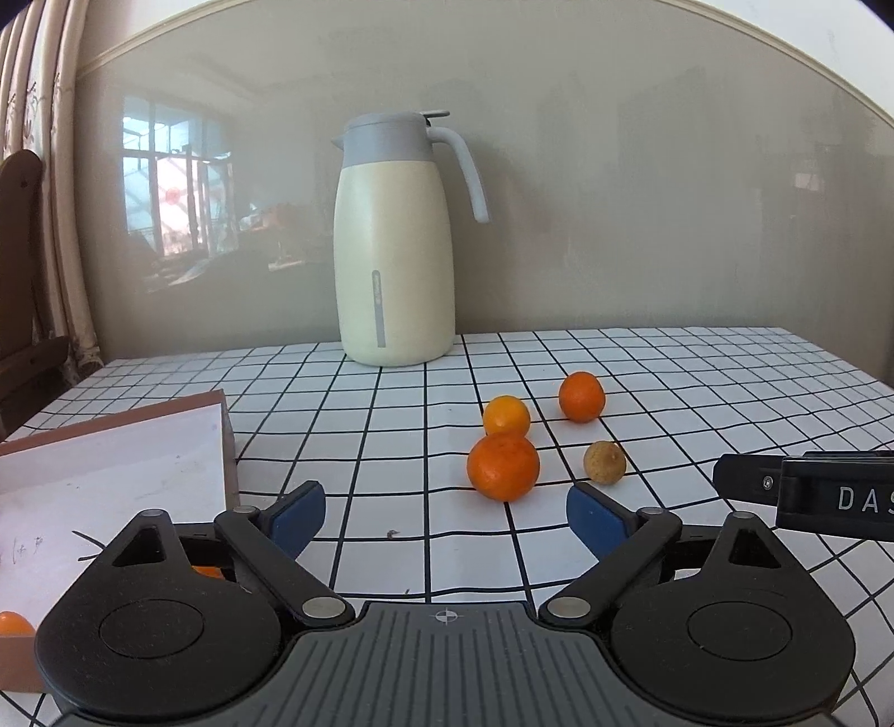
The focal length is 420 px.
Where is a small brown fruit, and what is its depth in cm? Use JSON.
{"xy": [604, 461], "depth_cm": 23.4}
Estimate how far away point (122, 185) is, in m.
0.444
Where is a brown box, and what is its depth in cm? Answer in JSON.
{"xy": [112, 447], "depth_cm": 24.5}
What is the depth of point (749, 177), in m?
0.474
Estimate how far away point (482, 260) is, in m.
0.524
